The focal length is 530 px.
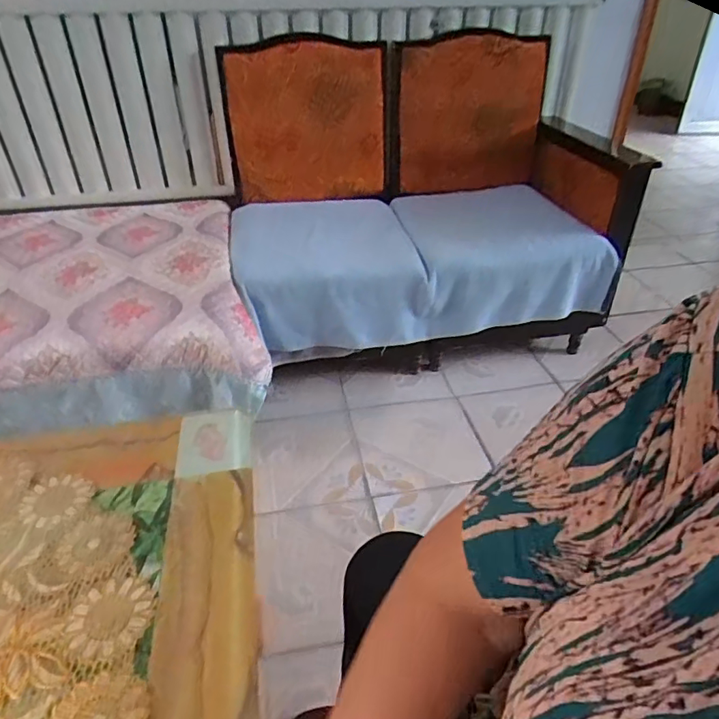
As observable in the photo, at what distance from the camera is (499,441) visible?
1372 mm

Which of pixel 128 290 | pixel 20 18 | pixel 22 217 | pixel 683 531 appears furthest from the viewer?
pixel 22 217

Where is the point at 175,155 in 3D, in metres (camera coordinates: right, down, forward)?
(-0.589, -0.655, 1.701)

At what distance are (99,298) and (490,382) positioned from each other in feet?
3.38

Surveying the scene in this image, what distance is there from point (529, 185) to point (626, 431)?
5.120ft

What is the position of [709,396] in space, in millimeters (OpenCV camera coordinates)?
(149, 16, 226)

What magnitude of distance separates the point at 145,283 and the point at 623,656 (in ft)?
4.04

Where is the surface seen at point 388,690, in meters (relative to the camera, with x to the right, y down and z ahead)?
(0.019, 0.213, 0.341)

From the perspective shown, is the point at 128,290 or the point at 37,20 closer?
the point at 128,290

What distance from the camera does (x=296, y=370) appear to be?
1436 mm

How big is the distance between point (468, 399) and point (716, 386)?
1259 millimetres

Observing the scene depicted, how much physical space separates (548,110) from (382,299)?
0.85 meters

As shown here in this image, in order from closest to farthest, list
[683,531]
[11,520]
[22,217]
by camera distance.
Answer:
[683,531] < [11,520] < [22,217]

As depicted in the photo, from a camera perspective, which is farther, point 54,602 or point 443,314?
point 443,314

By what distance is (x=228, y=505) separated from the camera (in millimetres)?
589

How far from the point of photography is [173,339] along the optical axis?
1080 mm

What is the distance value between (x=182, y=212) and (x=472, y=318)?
94.3 cm

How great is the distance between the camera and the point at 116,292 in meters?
1.20

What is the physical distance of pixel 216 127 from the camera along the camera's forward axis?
5.348ft

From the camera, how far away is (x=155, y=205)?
67.28 inches

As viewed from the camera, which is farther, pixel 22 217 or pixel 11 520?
pixel 22 217

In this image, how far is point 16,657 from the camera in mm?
456

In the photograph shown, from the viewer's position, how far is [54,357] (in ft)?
3.40
